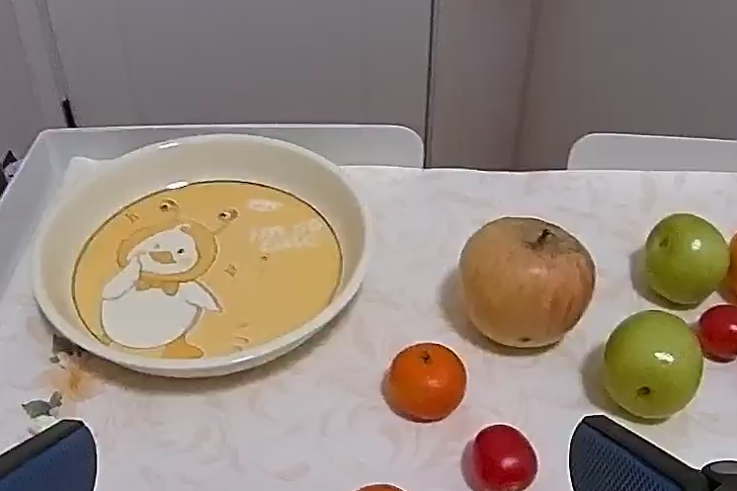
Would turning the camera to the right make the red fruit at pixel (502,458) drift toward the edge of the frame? no
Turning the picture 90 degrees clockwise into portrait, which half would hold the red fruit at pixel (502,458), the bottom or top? bottom
